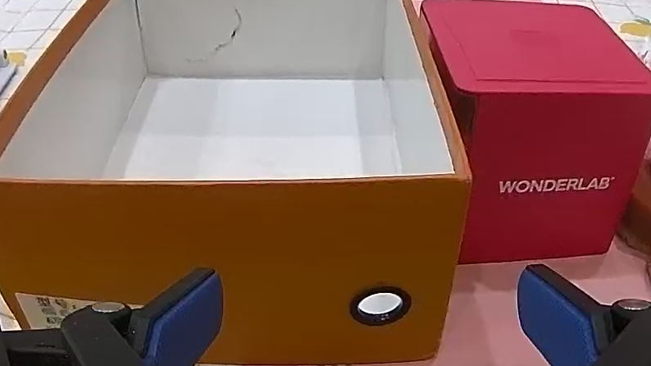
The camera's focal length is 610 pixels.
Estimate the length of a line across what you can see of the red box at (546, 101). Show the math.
Real size ≈ 15.4 cm
Opposite edges: (539, 3), (559, 257)
Size in the image = √((559 - 539)² + (257 - 3)²) = 255 px
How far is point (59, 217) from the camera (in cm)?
21.7
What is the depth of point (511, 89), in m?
0.281
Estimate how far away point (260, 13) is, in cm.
47.0
